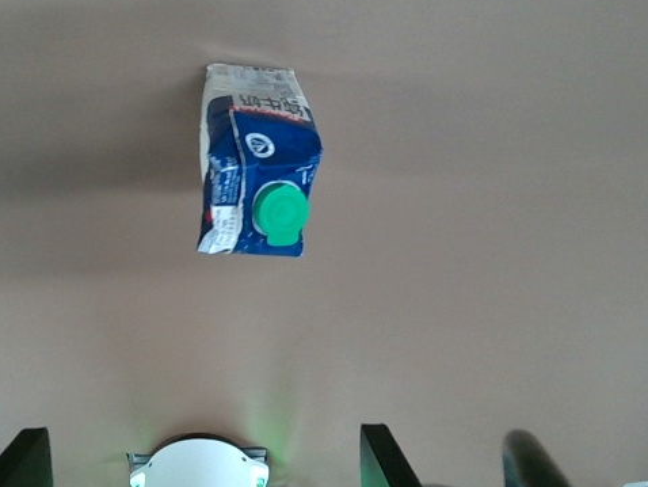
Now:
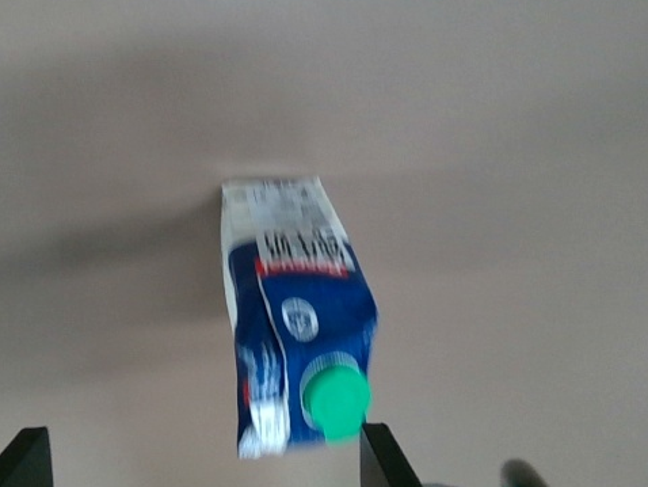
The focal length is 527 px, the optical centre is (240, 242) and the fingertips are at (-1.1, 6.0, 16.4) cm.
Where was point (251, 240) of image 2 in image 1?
[228, 95]
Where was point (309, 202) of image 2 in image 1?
[281, 82]
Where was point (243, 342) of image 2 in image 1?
[211, 154]
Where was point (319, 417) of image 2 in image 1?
[265, 222]
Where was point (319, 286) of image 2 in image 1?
[278, 125]
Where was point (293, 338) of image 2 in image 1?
[252, 153]
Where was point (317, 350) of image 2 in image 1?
[271, 173]
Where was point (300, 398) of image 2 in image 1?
[252, 204]
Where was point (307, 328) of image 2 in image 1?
[264, 150]
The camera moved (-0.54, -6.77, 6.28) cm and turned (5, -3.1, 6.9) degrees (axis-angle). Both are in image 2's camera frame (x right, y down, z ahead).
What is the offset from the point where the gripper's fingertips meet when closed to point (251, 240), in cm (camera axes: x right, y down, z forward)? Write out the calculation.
Same point in image 1: (228, 95)
Lens distortion: small
With the camera's turn undone = (228, 95) rotated by (-5, 3.1, -6.9) degrees = (242, 144)
Disparity in y = 144 - 240 = -96 px
Pixels from centre = 144 - 242 = -98 px
Depth = (focal length * move down - pixels from centre * move ahead) / disparity = (527 * (-6.77) - (-98) * 6.28) / (-96) = (-3567.79 - (-615.44)) / (-96) = -2952.35 / (-96) = 30.8 cm
Right of the camera = (x - centre x) * depth / focal length = (251 - 240) * 30.8 / 527 = 0.6 cm
Down from the camera = (y - centre y) * depth / focal length = (240 - 242) * 30.8 / 527 = -0.1 cm
From the fingertips = (right, down, depth) - fingertips = (0.6, -0.1, 30.8) - (-1.1, 6.0, 16.4) = (1.7, -6.1, 14.4) cm
Between the fingers? no
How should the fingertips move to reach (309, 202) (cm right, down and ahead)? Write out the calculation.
Same point in image 1: (281, 82)
Lens distortion: small
With the camera's turn undone = (281, 82) rotated by (-5, 3.1, -6.9) degrees = (292, 125)
Disparity in y = 125 - 202 = -77 px
Pixels from centre = 125 - 242 = -117 px
Depth = (focal length * move down - pixels from centre * move ahead) / disparity = (527 * (-6.77) - (-117) * 6.28) / (-77) = (-3567.79 - (-734.76)) / (-77) = -2833.03 / (-77) = 36.8 cm
Right of the camera = (x - centre x) * depth / focal length = (309 - 240) * 36.8 / 527 = 4.8 cm
Down from the camera = (y - centre y) * depth / focal length = (202 - 242) * 36.8 / 527 = -2.8 cm
From the fingertips = (right, down, depth) - fingertips = (4.8, -2.8, 36.8) - (-1.1, 6.0, 16.4) = (5.9, -8.8, 20.4) cm
Between the fingers? no
